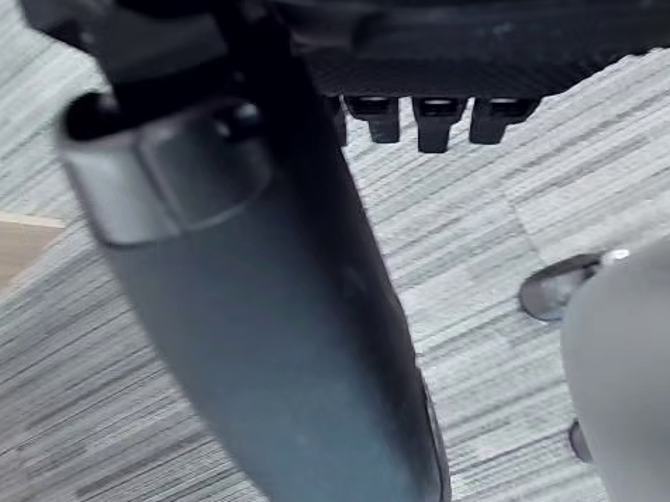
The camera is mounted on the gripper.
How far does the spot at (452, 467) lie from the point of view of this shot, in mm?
579 millimeters
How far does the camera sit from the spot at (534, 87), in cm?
6.7 centimeters
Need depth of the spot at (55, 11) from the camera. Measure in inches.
2.0 inches
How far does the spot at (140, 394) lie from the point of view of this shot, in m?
0.760 meters
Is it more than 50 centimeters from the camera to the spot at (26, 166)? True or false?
True
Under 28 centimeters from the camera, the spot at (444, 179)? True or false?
False
